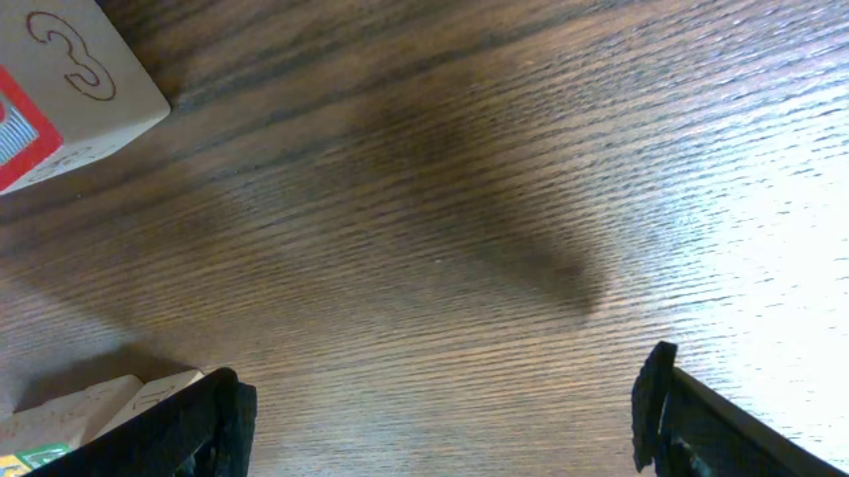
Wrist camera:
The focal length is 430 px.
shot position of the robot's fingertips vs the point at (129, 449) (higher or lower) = Higher.
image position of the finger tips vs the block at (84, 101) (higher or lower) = Lower.
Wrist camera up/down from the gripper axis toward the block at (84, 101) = Up.
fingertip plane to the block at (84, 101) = 20 millimeters.
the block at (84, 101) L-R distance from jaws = Left: 70 millimeters.
